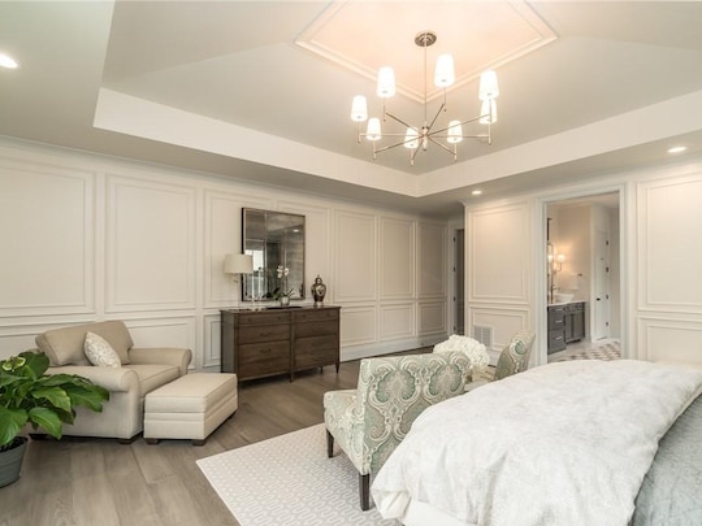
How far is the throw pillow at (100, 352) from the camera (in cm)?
302.7
